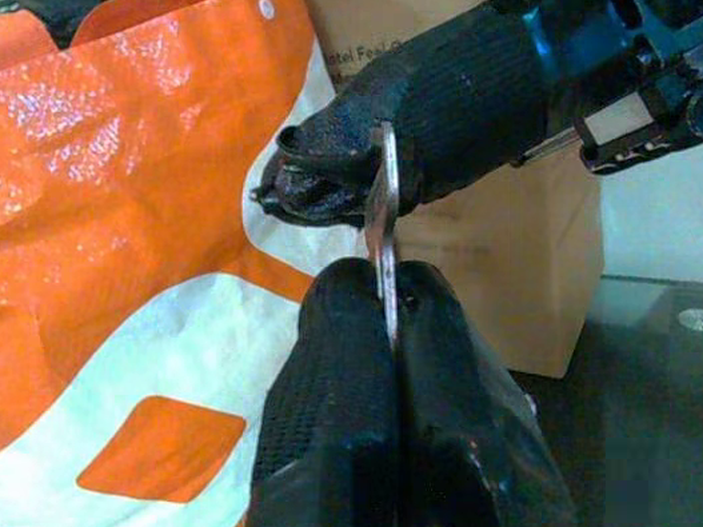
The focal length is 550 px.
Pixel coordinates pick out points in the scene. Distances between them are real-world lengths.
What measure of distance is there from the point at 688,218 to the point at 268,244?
433 mm

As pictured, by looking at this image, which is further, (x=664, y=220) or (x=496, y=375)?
(x=664, y=220)

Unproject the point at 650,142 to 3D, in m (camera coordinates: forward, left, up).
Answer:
(0.108, -0.059, 0.024)

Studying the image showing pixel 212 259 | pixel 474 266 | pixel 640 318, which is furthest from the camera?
pixel 640 318

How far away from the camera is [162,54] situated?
0.244 meters

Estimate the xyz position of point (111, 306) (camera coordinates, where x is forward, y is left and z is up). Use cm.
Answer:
(23.6, 10.5, -1.9)

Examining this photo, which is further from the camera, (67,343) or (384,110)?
(67,343)

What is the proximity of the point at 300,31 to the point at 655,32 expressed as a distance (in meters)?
0.246

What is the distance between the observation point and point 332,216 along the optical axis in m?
0.100

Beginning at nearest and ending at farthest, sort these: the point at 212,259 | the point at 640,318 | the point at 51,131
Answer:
the point at 51,131
the point at 212,259
the point at 640,318

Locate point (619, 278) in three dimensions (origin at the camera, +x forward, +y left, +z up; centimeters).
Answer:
(56.2, -27.2, -1.5)

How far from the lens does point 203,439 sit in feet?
0.902

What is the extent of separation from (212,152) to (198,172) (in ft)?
0.042

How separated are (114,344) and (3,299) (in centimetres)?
4.8

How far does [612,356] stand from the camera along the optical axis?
1.571ft

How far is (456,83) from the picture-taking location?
9.4 centimetres

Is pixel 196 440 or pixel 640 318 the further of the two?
pixel 640 318

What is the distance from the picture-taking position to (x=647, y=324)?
0.504 metres

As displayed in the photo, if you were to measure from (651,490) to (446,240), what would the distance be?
0.724ft

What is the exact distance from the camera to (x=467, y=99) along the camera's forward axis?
9.4cm

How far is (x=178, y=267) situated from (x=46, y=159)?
2.86 inches

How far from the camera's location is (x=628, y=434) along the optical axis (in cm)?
41.4

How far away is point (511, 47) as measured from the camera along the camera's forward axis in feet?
0.320
